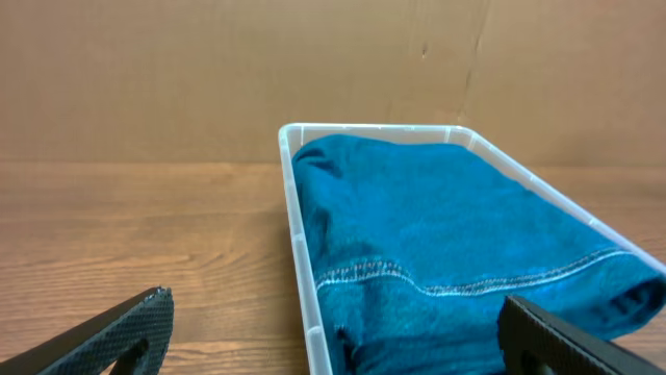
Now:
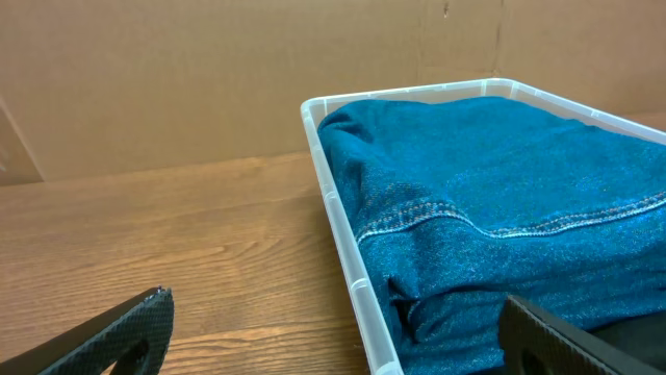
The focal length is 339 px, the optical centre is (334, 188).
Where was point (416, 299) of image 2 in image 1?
[360, 345]
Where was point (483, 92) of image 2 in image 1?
[446, 138]
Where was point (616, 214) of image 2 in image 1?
[528, 281]
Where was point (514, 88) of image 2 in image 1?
[473, 138]
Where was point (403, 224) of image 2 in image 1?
[357, 277]
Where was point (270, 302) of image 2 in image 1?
[229, 317]
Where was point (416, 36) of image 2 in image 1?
[395, 72]
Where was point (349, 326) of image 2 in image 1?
[299, 346]
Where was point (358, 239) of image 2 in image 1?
[317, 285]
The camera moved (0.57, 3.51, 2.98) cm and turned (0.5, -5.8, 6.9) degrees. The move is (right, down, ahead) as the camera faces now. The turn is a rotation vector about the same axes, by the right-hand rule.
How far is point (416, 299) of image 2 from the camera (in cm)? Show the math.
In image 1: (360, 345)
Lens distortion: small
Corrected for the turn = (360, 345) rotated by (-0.5, 5.8, -6.9) degrees = (414, 345)
Parallax in y = 345 - 299 = 46 px
Pixels from centre = 345 - 188 = 157 px
Depth = (focal length · move down - pixels from centre · move ahead) / parallax = (339 · 3.51 - 157 · 2.98) / 46 = (1189.89 - 467.86) / 46 = 722.03 / 46 = 15.7 cm
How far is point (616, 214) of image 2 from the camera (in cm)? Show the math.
In image 1: (528, 281)
Lens distortion: small
Corrected for the turn = (528, 281) rotated by (-0.5, 5.8, -6.9) degrees = (588, 263)
Parallax in y = 263 - 214 = 49 px
Pixels from centre = 263 - 188 = 75 px
Depth = (focal length · move down - pixels from centre · move ahead) / parallax = (339 · 3.51 - 75 · 2.98) / 49 = (1189.89 - 223.5) / 49 = 966.39 / 49 = 19.7 cm
